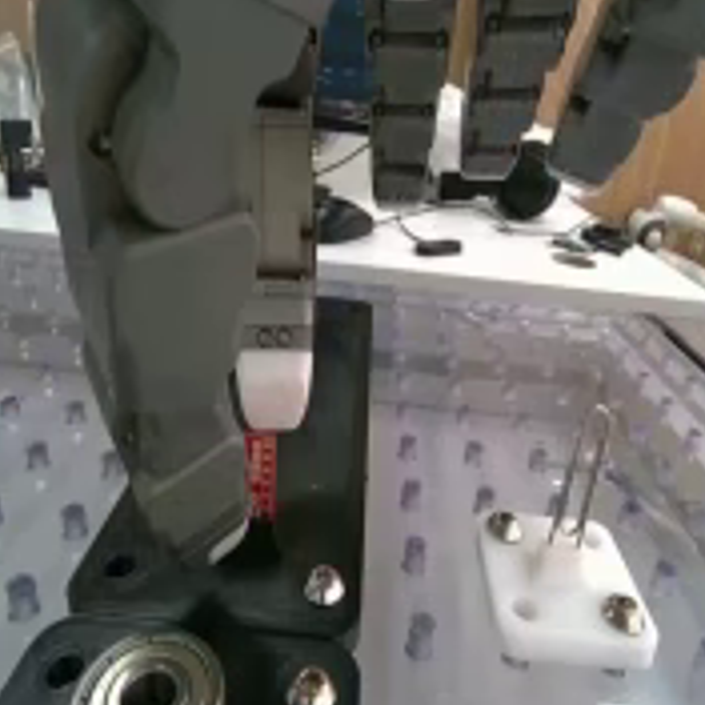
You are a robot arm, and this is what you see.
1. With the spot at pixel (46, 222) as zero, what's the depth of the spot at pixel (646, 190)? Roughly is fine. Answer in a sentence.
Compared with the spot at pixel (46, 222), the spot at pixel (646, 190) is farther from the lens by 67 inches.
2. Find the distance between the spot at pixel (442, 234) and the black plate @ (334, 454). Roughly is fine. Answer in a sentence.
The Euclidean distance from the spot at pixel (442, 234) to the black plate @ (334, 454) measures 25 inches.
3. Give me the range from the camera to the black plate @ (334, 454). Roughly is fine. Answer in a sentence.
The image puts the black plate @ (334, 454) at a depth of 7 inches.
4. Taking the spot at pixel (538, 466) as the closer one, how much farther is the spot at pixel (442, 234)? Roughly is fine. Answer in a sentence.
Behind the spot at pixel (538, 466), at a greater camera distance, sits the spot at pixel (442, 234), by 23 inches.
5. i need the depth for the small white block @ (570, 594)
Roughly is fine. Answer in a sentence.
Measured from the camera, the small white block @ (570, 594) is 5 inches away.
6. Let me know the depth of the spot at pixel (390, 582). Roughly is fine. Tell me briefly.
The spot at pixel (390, 582) sits 6 inches from the camera.
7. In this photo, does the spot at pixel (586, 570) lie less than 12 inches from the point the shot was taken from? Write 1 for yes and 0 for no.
1
